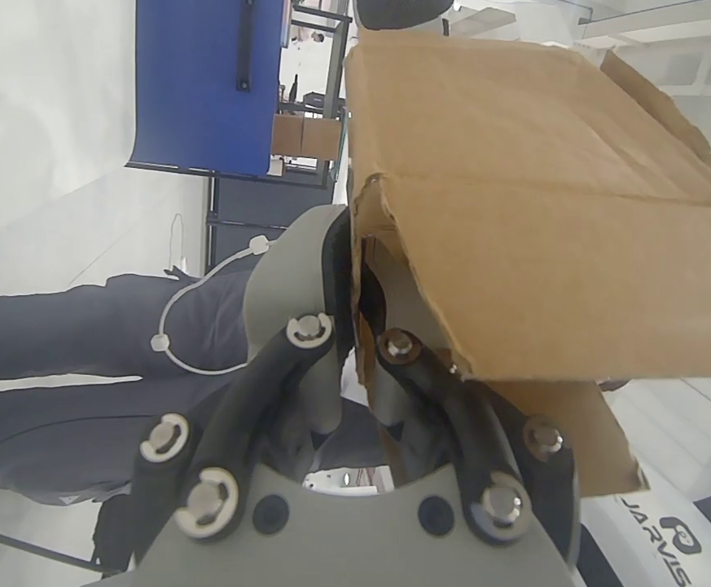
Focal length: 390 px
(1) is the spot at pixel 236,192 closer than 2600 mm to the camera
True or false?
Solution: false
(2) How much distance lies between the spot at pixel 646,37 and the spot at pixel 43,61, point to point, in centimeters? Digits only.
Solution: 634
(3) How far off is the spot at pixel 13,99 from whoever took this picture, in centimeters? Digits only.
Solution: 26
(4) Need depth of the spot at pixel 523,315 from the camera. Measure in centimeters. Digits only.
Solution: 8
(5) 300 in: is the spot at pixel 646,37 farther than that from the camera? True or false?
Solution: false
